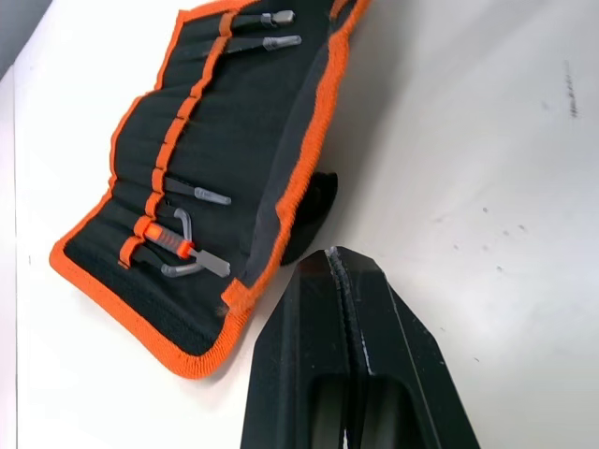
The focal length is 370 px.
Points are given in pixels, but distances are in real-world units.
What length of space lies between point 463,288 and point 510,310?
0.044ft

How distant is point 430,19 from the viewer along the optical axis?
14.3 cm

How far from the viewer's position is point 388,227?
12.8 centimetres

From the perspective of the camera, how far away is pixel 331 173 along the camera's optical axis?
0.486ft

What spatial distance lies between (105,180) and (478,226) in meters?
0.252

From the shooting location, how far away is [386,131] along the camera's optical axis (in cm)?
14.0

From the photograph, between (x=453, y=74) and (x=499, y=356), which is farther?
(x=453, y=74)

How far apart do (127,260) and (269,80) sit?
0.409ft

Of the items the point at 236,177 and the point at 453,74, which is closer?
the point at 453,74

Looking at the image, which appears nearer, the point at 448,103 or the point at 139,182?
the point at 448,103

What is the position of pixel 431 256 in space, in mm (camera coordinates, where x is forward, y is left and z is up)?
(117, -42, -11)

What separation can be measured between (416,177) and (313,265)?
0.206 feet

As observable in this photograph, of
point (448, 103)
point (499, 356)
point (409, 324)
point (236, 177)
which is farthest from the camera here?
point (236, 177)

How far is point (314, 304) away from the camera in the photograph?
6.8cm

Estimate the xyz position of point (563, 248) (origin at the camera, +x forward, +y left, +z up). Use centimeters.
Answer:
(9.7, -7.0, -0.7)

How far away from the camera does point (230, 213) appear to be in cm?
18.0

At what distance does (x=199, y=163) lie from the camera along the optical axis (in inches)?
7.96

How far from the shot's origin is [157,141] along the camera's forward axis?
22.5cm

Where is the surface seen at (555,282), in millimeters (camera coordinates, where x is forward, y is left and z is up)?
(95, -67, -15)

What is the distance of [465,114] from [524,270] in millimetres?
56

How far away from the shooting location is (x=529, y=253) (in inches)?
4.00

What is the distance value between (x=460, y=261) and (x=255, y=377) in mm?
77

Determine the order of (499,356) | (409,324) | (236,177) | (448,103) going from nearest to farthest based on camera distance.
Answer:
(409,324) → (499,356) → (448,103) → (236,177)
